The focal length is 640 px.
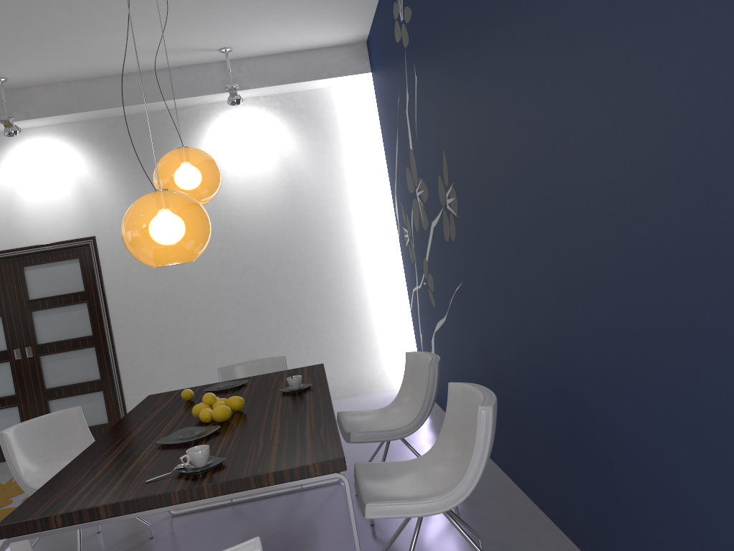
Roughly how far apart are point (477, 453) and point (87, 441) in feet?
8.59

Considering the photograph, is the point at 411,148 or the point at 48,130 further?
the point at 48,130

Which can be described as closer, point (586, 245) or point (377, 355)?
point (586, 245)

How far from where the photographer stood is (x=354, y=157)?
6.58 meters

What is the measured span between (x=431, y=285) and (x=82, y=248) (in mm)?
3591

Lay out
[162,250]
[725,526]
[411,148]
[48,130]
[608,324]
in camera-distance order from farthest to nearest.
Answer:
[48,130] → [411,148] → [162,250] → [608,324] → [725,526]

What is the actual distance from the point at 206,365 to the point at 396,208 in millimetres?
2493

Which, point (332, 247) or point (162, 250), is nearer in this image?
point (162, 250)

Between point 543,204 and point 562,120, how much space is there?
15.5 inches

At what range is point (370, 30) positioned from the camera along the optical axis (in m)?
5.90

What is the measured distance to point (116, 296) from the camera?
6361mm

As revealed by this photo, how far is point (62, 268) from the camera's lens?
634cm

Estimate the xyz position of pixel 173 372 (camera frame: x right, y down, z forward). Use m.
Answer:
(-1.96, 0.98, 6.43)

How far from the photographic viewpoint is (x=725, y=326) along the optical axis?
1.56 meters

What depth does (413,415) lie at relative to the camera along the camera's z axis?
3.60 meters

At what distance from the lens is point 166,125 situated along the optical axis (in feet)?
20.9

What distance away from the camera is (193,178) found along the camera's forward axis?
10.8 ft

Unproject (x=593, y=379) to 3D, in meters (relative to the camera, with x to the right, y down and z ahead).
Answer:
(0.84, 0.39, 2.37)

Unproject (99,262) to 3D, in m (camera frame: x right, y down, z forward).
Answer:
(-2.66, -0.13, 6.34)

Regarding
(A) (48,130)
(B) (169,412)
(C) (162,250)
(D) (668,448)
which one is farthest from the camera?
(A) (48,130)

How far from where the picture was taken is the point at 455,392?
9.32 ft

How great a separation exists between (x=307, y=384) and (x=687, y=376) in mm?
2095

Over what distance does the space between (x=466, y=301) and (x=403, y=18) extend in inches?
81.4
